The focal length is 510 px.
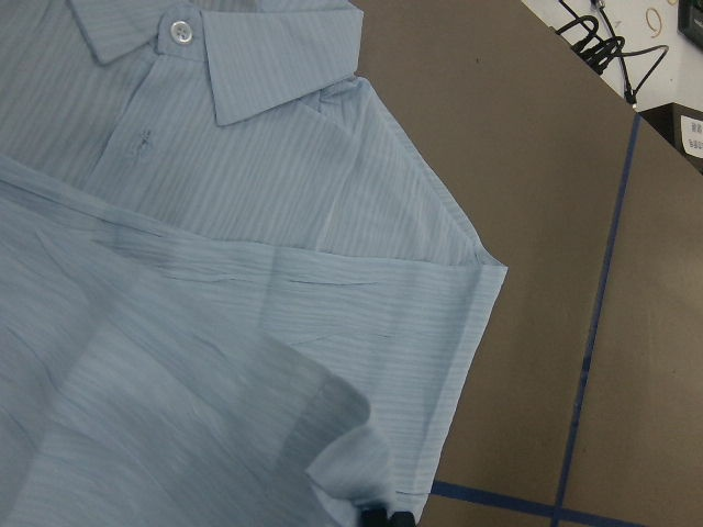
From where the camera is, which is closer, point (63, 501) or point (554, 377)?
point (63, 501)

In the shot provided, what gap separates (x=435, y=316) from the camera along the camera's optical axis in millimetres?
368

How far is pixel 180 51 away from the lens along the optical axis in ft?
0.921

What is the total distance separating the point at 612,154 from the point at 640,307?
0.158 m

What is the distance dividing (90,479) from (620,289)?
1.544 ft

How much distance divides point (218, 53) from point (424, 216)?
0.173m

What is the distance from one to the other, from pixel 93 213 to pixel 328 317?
0.478 feet

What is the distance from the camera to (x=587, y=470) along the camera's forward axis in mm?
460

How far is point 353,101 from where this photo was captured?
1.104 ft

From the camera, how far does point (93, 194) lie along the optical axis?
0.256 meters

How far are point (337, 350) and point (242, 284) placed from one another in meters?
0.076

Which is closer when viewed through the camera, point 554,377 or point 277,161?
point 277,161

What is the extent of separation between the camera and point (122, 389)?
0.806 feet

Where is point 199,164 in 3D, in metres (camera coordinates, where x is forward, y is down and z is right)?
(0.285, -0.057, -0.085)

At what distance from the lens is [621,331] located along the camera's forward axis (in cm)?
49.7

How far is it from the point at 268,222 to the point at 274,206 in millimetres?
10

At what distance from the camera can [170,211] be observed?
0.276 metres

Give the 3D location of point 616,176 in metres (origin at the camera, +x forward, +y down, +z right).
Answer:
(0.505, -0.089, 0.262)

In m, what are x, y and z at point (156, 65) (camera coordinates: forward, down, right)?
(0.274, -0.108, -0.105)

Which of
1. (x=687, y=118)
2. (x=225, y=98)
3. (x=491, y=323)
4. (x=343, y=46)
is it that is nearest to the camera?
(x=225, y=98)

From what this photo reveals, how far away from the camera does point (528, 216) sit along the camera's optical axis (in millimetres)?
433

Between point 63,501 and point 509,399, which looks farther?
point 509,399

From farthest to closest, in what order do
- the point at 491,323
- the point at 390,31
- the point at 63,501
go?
the point at 491,323, the point at 390,31, the point at 63,501
